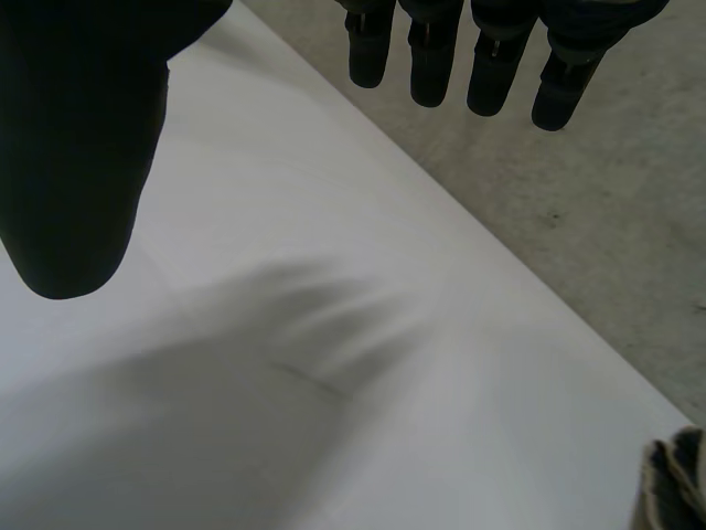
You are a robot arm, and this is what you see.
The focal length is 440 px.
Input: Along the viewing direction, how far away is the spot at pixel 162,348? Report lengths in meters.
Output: roughly 0.169 m
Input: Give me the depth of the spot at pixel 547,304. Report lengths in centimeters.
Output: roughly 54.0 cm
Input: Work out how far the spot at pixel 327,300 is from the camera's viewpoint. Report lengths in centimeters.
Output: roughly 25.5 cm
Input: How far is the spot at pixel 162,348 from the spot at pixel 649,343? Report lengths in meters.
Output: roughly 0.607 m
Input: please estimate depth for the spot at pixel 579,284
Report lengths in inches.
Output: roughly 23.4 in
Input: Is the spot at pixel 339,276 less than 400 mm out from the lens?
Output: yes
